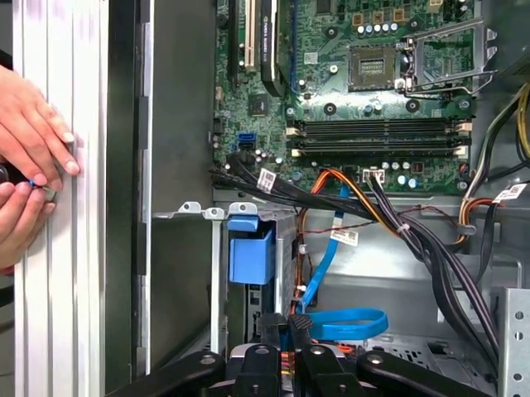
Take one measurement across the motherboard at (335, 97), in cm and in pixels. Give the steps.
Physical size: about 24.4 cm
Endpoints: (215, 97), (473, 97)
Size in the image = 473 - 215 = 258 px
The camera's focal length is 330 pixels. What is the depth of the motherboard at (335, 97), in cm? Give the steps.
Depth = focal length * physical size / size in the image = 330 * 24.4 / 258 = 31.2 cm
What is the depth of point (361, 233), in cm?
33.3
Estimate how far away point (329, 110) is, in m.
0.32
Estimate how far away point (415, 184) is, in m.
0.30
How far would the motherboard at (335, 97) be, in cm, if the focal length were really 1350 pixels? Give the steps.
Depth = focal length * physical size / size in the image = 1350 * 24.4 / 258 = 127.7 cm
